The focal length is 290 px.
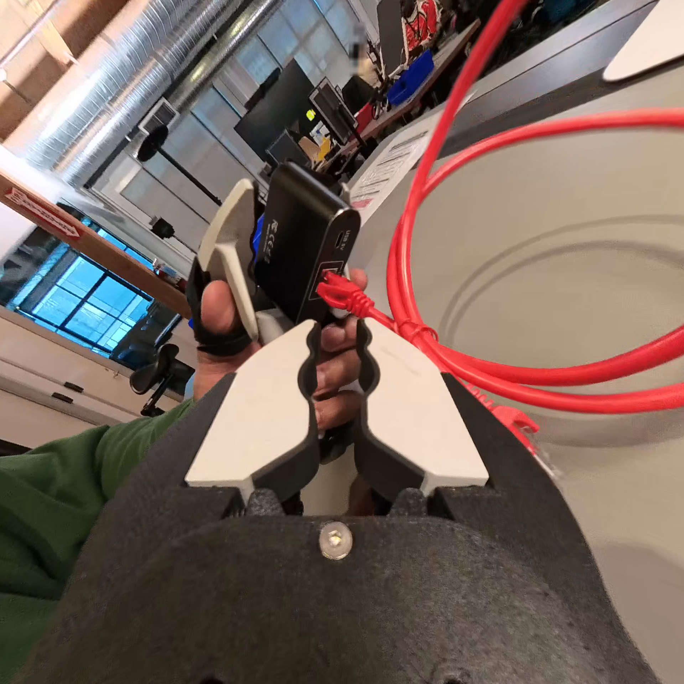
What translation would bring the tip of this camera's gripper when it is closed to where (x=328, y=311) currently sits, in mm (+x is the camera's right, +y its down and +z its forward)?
(-7, -11, 40)

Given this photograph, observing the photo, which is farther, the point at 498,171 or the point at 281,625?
the point at 498,171

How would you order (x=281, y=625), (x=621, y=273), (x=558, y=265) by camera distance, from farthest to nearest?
(x=558, y=265) > (x=621, y=273) > (x=281, y=625)

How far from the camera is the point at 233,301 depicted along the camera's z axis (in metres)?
0.158

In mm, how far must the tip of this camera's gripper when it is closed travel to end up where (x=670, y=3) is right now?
383

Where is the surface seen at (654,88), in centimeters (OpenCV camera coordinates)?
(21.4, -17.4, 19.7)

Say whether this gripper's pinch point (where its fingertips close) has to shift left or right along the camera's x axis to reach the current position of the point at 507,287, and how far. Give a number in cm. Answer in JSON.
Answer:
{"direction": "right", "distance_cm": 10.9}

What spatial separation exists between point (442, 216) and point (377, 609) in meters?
0.319

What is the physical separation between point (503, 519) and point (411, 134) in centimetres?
66.9

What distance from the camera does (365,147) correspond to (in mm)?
1889

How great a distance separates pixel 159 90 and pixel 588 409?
19.859 ft

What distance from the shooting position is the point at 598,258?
0.155 metres

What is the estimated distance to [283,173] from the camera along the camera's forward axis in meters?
0.142

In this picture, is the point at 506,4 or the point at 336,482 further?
the point at 336,482

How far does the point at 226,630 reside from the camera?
0.040m

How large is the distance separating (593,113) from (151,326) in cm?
547.0

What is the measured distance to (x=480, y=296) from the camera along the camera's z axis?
19.8 cm

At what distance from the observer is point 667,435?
10.1cm

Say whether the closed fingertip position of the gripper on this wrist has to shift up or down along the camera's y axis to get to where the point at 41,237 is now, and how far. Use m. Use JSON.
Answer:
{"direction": "up", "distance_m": 1.390}

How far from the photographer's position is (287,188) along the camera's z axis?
141mm

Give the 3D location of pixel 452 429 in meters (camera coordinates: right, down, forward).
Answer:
(0.029, 0.023, 0.075)

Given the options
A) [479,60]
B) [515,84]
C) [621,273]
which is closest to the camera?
[479,60]

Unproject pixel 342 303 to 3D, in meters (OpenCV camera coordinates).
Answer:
(0.000, -0.019, 0.144)

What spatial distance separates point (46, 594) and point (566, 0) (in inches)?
172.03

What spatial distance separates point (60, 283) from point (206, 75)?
4106 millimetres

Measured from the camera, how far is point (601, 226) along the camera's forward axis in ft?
0.541

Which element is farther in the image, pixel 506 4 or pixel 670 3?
pixel 670 3
